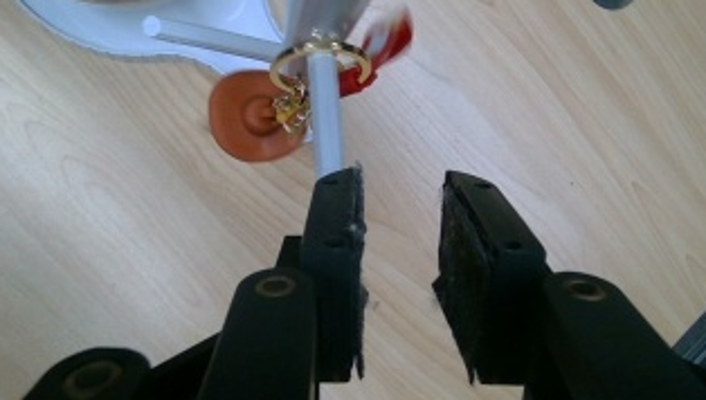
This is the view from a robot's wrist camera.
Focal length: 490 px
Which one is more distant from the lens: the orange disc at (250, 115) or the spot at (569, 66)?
spot at (569, 66)

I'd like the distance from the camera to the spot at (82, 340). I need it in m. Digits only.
0.314

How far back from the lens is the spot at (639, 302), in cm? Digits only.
38.2

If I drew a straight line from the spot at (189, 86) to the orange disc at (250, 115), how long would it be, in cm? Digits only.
5.1

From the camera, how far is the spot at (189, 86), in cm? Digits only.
31.6

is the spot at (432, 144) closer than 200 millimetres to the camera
Nope

